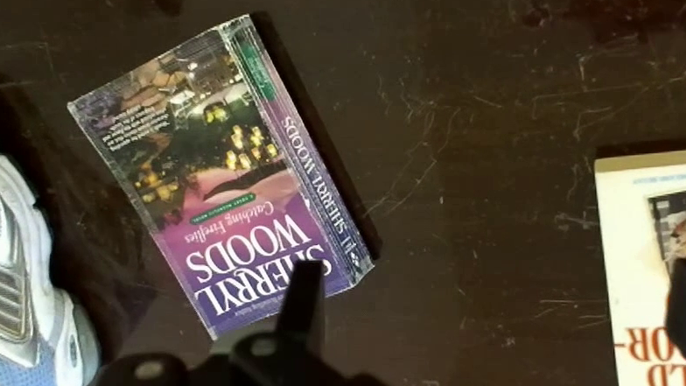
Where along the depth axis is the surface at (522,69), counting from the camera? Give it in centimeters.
33.4 centimetres

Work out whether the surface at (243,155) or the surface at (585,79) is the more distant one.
the surface at (243,155)

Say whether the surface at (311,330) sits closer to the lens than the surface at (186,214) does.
yes

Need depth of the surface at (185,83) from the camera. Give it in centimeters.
36.4 centimetres

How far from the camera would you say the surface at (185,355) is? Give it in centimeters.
53.6 centimetres

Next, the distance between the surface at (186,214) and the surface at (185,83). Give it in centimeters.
7.9 centimetres

